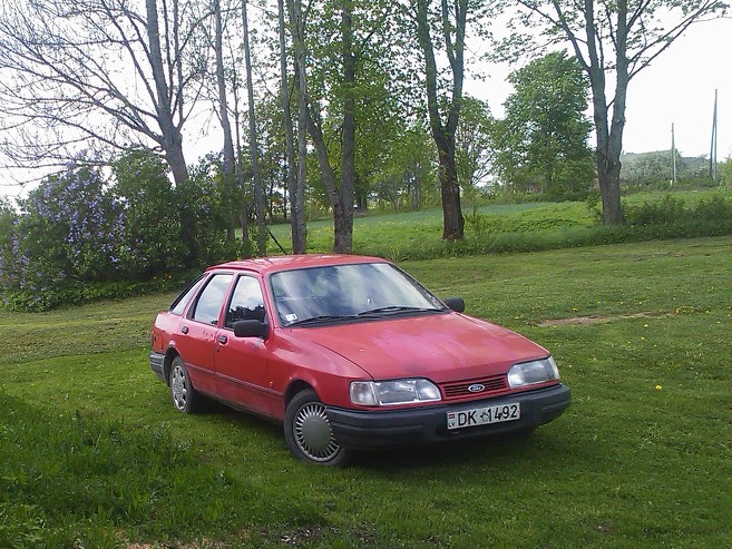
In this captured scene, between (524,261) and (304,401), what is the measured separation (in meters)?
19.6

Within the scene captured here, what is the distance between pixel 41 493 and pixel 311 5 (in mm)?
22518

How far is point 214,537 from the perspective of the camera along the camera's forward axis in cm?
401

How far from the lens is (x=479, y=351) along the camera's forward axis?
5.84 metres

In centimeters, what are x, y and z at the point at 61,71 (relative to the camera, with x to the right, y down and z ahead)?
(-873, -582, 2425)

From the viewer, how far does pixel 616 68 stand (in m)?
29.8

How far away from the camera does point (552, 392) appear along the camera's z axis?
19.4 ft

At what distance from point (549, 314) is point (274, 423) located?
7531 millimetres

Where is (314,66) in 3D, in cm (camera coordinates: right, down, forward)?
(-160, -650, 2634)

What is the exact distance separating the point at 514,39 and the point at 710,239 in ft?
32.2

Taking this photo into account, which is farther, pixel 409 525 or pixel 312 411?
pixel 312 411

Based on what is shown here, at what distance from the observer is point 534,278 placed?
19.3 meters

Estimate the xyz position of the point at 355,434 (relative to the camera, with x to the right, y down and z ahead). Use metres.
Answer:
(-0.06, 1.04, 5.48)

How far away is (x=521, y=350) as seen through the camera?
237 inches

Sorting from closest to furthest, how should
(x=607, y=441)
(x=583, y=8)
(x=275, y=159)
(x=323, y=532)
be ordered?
(x=323, y=532) < (x=607, y=441) < (x=583, y=8) < (x=275, y=159)

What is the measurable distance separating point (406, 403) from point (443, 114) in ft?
84.0

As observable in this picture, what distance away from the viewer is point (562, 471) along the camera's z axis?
18.5 feet

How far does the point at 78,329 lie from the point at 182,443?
1081cm

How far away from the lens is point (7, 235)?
25.2m

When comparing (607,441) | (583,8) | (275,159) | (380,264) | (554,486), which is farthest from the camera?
(275,159)

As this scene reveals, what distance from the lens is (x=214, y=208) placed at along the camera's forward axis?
84.8 ft

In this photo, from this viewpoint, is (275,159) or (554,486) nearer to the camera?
(554,486)

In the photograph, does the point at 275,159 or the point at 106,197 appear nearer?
the point at 106,197
